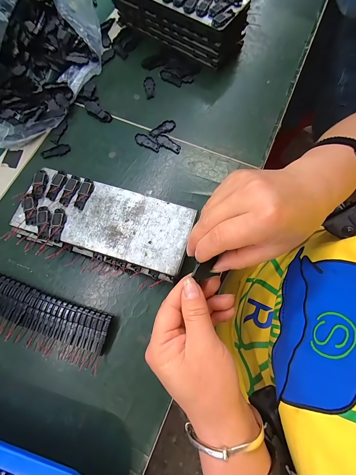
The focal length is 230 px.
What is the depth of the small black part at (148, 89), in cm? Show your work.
Opposite edges: (149, 76), (149, 99)
True size: about 3.4 cm
Apparent size = 99 - 76 = 23 px
Depth = focal length * true size / apparent size = 230 * 3.4 / 23 = 34.0 cm
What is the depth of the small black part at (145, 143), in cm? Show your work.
Opposite edges: (134, 136), (159, 147)
True size: about 3.7 cm
Apparent size = sqrt((159 - 134)^2 + (147 - 136)^2) = 27 px
Depth = focal length * true size / apparent size = 230 * 3.7 / 27 = 31.5 cm
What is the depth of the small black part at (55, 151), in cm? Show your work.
Opposite edges: (40, 154), (70, 148)
True size: about 4.3 cm
Apparent size = sqrt((70 - 40)^2 + (154 - 148)^2) = 31 px
Depth = focal length * true size / apparent size = 230 * 4.3 / 31 = 31.9 cm
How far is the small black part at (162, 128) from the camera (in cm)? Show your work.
Opposite edges: (149, 132), (175, 123)
True size: about 3.9 cm
Apparent size = sqrt((175 - 149)^2 + (132 - 123)^2) = 28 px
Depth = focal length * true size / apparent size = 230 * 3.9 / 28 = 32.0 cm
